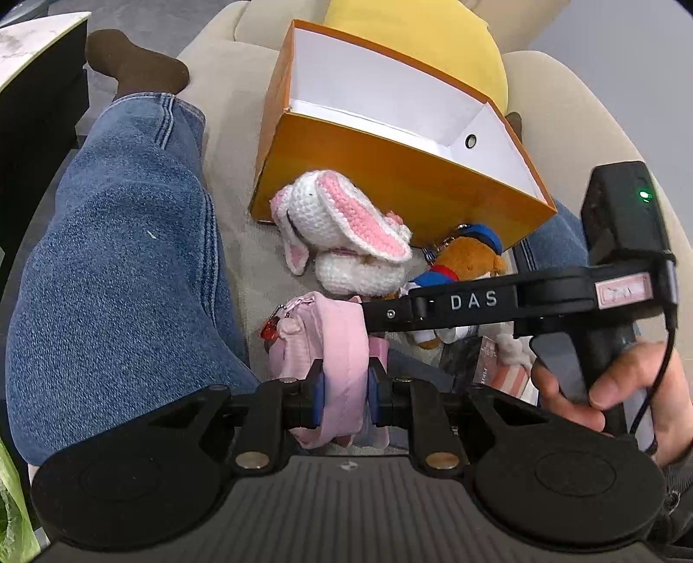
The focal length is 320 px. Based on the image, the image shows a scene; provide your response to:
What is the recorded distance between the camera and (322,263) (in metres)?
0.237

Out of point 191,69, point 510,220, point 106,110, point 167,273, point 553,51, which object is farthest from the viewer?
point 553,51

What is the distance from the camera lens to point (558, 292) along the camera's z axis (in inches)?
4.42

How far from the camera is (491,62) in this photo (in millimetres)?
500

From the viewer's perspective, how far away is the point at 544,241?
1.281 feet

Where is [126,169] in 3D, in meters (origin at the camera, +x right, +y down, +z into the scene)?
(-0.139, -0.076, 0.157)

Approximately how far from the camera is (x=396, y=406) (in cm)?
9.8

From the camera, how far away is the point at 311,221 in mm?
199

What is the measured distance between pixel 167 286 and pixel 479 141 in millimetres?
439

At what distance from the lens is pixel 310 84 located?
0.352 metres

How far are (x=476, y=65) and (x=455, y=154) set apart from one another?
24.3 cm

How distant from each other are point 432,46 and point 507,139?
252 mm

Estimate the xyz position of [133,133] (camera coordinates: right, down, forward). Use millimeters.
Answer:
(-148, -108, 166)

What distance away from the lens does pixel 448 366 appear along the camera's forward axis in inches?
11.38

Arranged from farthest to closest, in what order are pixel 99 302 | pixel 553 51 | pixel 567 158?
pixel 553 51 → pixel 567 158 → pixel 99 302

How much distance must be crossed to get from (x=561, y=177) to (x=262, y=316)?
578mm

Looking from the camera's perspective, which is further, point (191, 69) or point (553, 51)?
point (553, 51)

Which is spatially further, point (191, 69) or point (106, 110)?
point (191, 69)

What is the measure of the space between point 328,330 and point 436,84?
386mm

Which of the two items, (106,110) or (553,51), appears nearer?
(106,110)

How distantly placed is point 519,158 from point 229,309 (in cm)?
37.5

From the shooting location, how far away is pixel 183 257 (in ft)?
0.542

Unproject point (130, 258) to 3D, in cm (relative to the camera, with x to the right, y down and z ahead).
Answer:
(-10.6, -1.6, 13.1)
